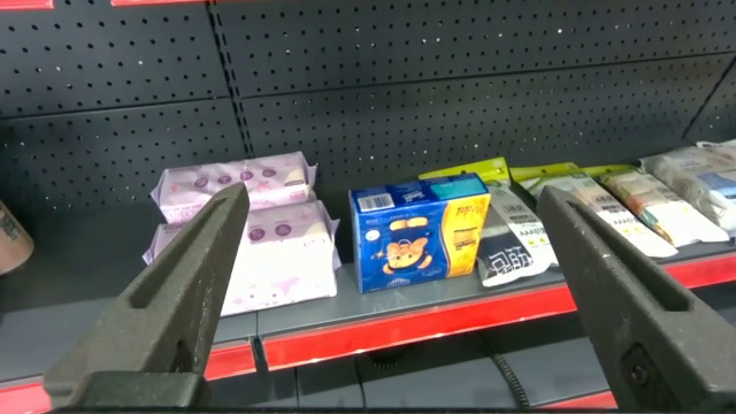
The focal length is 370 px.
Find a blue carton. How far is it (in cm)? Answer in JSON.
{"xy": [416, 234], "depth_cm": 45.0}
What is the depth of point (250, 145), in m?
0.599
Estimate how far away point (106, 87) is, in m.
0.515
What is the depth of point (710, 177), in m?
0.600
